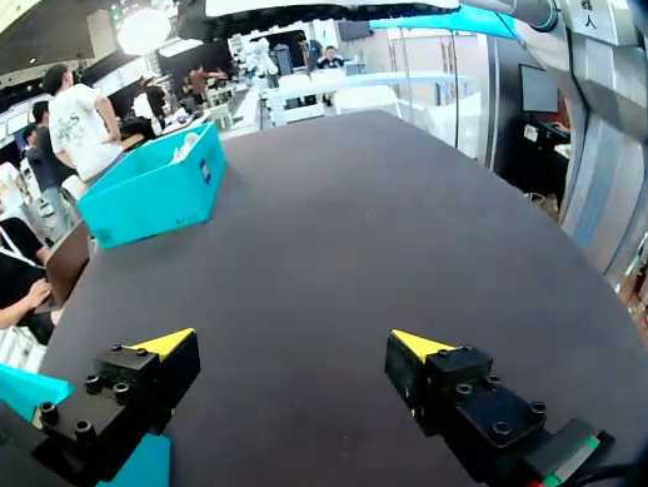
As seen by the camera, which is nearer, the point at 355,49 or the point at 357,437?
the point at 357,437

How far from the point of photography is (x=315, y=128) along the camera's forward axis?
903 millimetres

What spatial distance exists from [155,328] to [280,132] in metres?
0.835

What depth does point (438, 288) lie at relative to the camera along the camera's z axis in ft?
1.015

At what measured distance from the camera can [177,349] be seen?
0.076 m

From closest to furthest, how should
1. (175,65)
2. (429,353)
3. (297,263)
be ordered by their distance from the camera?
(429,353) < (297,263) < (175,65)

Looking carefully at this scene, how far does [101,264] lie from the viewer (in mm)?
428

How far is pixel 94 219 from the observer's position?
0.420 m

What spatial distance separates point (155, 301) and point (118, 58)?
6852 mm

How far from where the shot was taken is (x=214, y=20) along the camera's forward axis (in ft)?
0.340

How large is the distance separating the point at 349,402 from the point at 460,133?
2100 mm

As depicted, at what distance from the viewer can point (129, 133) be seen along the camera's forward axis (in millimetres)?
1654

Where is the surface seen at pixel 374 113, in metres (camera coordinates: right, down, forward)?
(0.225, -0.541, 1.007)

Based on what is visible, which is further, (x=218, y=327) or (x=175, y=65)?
(x=175, y=65)

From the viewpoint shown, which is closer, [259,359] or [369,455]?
[369,455]

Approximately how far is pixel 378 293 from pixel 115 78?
7.010 m

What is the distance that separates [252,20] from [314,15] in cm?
4.7

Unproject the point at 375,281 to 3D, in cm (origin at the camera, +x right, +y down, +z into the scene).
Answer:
(6.7, 4.8, 33.5)

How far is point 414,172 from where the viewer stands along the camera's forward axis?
55.1 cm

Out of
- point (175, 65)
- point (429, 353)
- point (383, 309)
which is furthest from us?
point (175, 65)

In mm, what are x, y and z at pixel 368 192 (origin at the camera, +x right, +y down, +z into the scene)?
(88, -99, 506)

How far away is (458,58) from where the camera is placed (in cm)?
245.7

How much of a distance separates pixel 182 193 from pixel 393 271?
1.307 feet
